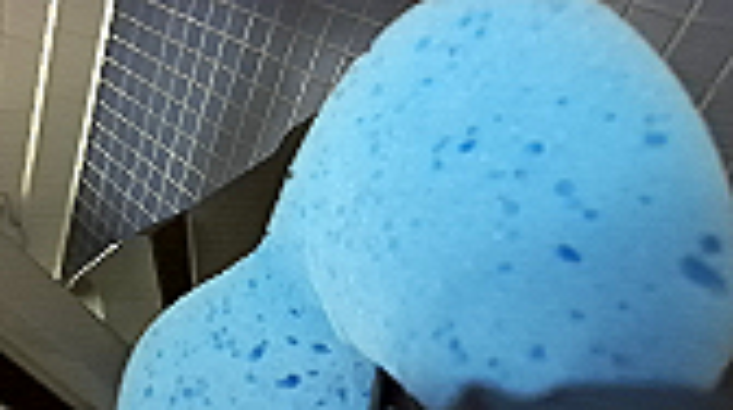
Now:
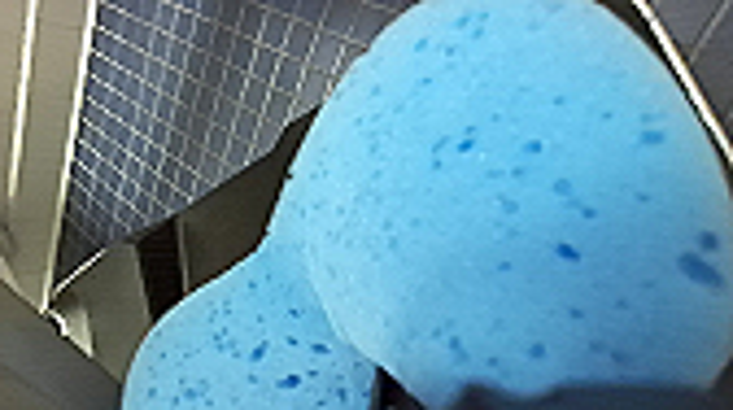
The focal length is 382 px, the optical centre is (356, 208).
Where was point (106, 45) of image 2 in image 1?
[120, 54]
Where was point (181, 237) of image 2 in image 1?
[190, 233]
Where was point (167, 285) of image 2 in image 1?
[178, 277]
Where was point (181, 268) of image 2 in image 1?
[189, 262]
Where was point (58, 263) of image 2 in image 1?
[67, 260]
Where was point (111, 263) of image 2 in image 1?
[125, 254]
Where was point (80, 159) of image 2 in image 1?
[90, 159]
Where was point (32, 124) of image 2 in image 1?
[47, 126]
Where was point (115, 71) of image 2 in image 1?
[127, 78]
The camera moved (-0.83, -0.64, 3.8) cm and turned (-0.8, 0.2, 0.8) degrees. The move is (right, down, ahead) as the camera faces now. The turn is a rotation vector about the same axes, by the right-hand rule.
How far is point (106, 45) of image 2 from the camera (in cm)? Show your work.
Same point in image 1: (120, 54)
Lens distortion: small
Without the rotation = (120, 54) rotated by (0.8, -0.2, -0.8) degrees = (115, 51)
Shift in x = 115 - 106 = 9 px, too small to triangulate
Depth by eye ≈ 80.1 cm
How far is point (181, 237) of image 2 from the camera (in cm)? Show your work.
Same point in image 1: (190, 233)
Lens distortion: small
Without the rotation = (190, 233) rotated by (0.8, -0.2, -0.8) degrees = (189, 230)
Shift in x = 189 - 181 = 8 px, too small to triangulate
Depth by eye ≈ 39.9 cm
